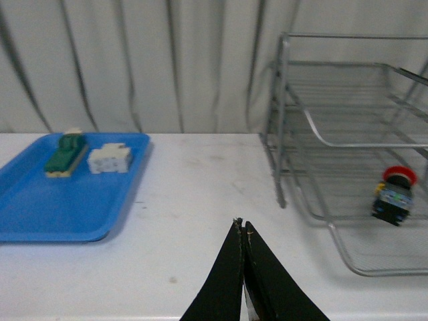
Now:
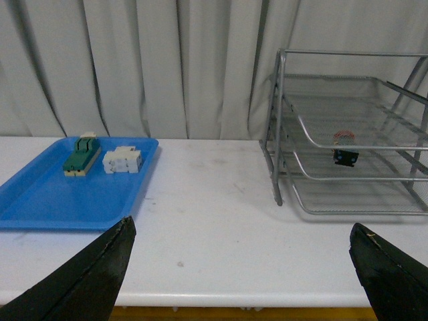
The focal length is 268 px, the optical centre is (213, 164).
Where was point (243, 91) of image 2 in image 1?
[241, 80]
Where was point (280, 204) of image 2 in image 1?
[283, 206]
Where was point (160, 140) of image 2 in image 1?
[152, 135]
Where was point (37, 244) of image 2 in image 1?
[12, 259]
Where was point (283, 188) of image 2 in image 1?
[286, 188]
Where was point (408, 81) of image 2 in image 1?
[423, 68]
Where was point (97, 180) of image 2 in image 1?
[82, 182]
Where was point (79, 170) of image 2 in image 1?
[62, 171]
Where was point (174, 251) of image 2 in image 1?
[166, 265]
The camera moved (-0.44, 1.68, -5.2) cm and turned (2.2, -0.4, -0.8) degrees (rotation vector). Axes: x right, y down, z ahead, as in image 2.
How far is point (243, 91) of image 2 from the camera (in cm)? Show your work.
Same point in image 1: (241, 80)
Lens distortion: small
With the camera's turn undone = (241, 80) rotated by (-2.2, 0.4, 0.8) degrees = (244, 92)
Disparity in x = 244 - 243 = 1 px, too small to triangulate
Depth by eye ≈ 67.1 cm
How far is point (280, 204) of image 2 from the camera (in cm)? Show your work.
Same point in image 1: (283, 206)
Lens distortion: small
With the camera's turn undone = (283, 206) rotated by (-2.2, 0.4, 0.8) degrees = (285, 218)
Disparity in y = 218 - 204 = 14 px
Pixels from centre = 218 - 164 = 54 px
Depth = (focal length × move down - pixels from centre × move ahead) / disparity = (268 × 1.68 - 54 × (-5.2)) / 14 = (450.24 - (-280.8)) / 14 = 731.04 / 14 = 52.2 cm
